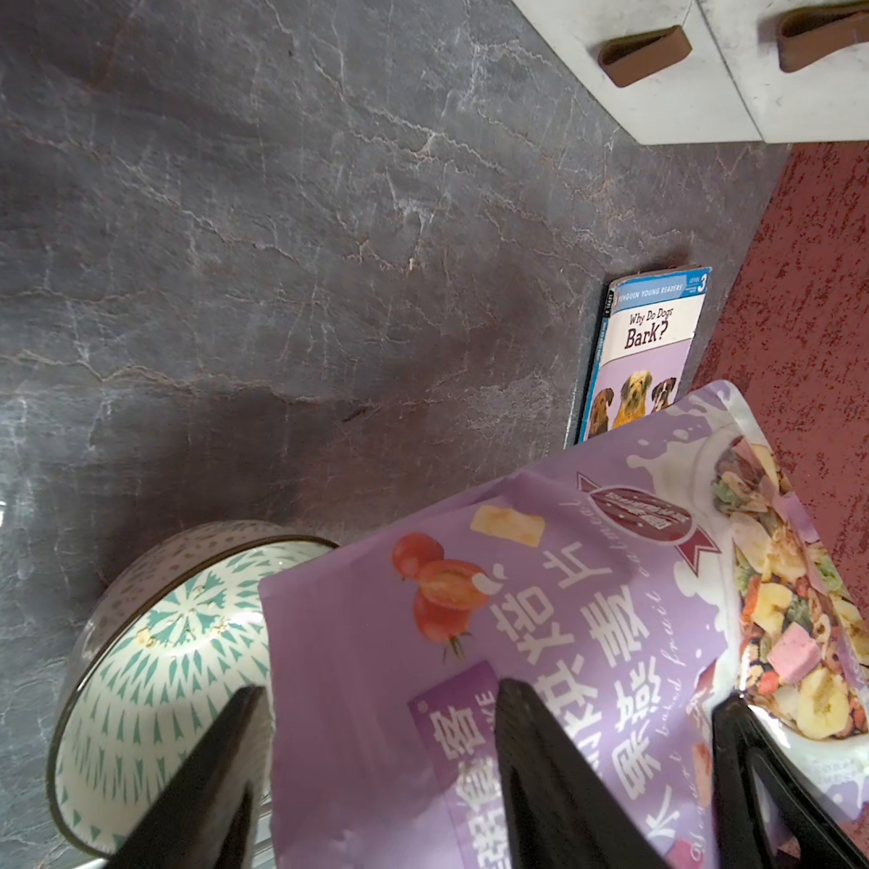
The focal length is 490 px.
- Determine the left-right offset of the lavender pouch at <558, 639> from the fingertips. Answer in cm. Round it.
- Something like 5 centimeters to the right.
- What's the remaining forward stroke to the lavender pouch at <558, 639>? Answer in cm. Round it.
- That'd be 4 centimeters.
- Is the bowl at <158, 676> inside 30 centimeters of the manipulator's finger tips?
- yes
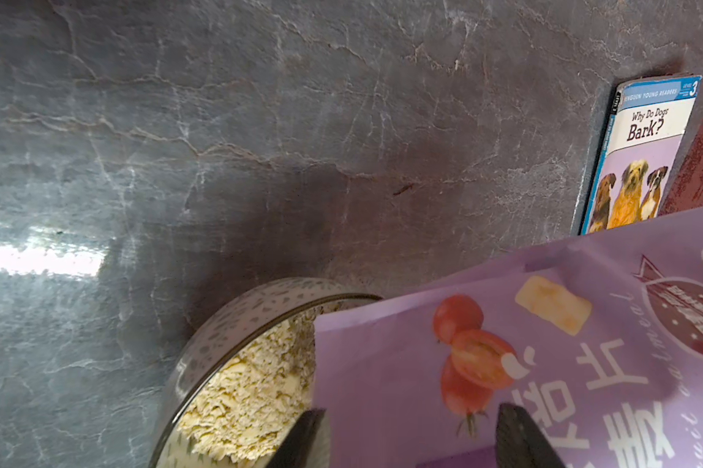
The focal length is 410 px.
- Determine the left-right offset of the pouch at <657, 371> from the fingertips. Answer in cm. Round it.
- Something like 8 centimeters to the right.
- What's the remaining forward stroke to the bowl at <211, 338>? Answer in cm. Round it.
- That'd be 5 centimeters.
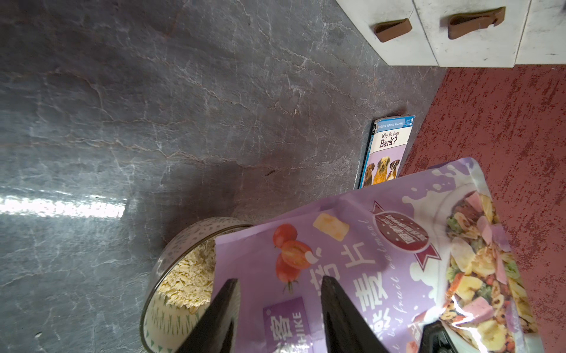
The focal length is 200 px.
- Determine the left-right offset of the bowl at <183, 241> from the fingertips. Answer in cm. Round it.
- Something like 7 centimeters to the left.
- What's the remaining forward stroke to the bowl at <183, 241>? Answer in cm. Round it.
- That'd be 5 centimeters.
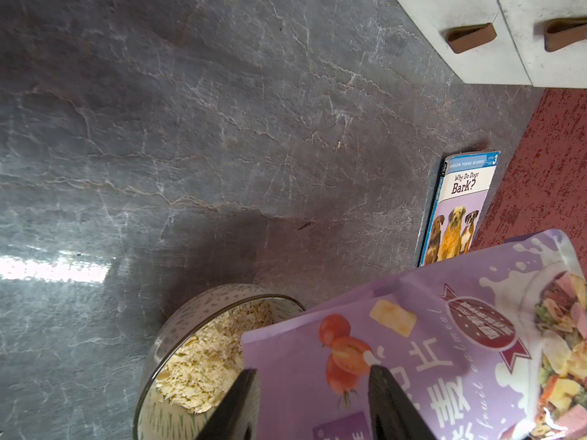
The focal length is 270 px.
- Determine the left-right offset of the round breakfast bowl at <180, 321> from the fingertips. Answer in cm. Round it.
- Something like 7 centimeters to the left.
- What's the remaining forward stroke to the round breakfast bowl at <180, 321>? Answer in cm. Round it.
- That'd be 5 centimeters.
